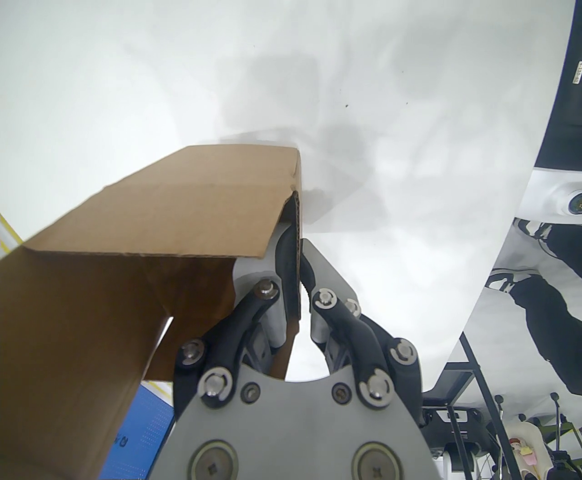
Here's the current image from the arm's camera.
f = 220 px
Q: How far is the point at column 256, row 280 from me, looking through this camera?
A: 95 mm
Q: Judging from the image, how far is the point at column 410, row 374 from the point at column 256, row 280?
A: 65 mm
Q: Quick check: how far is the point at column 499, row 270 from the point at column 243, row 270?
A: 997 mm
Q: Say the depth of the point at column 374, row 114.
A: 144 mm
Q: quick check: the point at column 475, row 235 or the point at column 410, row 374 closer to cam?
A: The point at column 410, row 374
